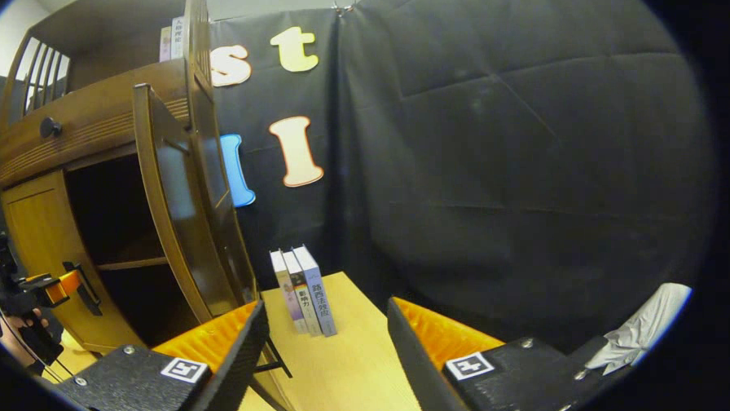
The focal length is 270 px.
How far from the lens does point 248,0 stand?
2.687 ft

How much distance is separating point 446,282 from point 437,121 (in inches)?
21.44

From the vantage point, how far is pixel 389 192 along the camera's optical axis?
899mm

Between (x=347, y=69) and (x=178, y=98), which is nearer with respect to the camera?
(x=178, y=98)

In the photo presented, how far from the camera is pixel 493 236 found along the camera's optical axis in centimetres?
60.8

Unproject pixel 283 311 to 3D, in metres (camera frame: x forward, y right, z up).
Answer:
(0.574, -0.190, -0.302)

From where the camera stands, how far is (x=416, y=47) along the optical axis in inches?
27.58

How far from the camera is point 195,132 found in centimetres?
30.1

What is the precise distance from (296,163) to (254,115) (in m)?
0.258

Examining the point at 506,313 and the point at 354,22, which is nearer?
the point at 506,313

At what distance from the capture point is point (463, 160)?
0.658 metres

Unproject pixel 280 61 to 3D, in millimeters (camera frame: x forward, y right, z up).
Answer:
(911, -342, 701)

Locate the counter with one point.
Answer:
(340, 385)

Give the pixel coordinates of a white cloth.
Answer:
[642, 328]

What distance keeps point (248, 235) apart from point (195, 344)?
80.6cm

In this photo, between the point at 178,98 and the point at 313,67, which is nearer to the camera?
the point at 178,98

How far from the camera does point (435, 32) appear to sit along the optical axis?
2.052 feet

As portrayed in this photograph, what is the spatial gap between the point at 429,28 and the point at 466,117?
1.230 feet

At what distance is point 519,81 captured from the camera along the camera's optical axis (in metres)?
0.484
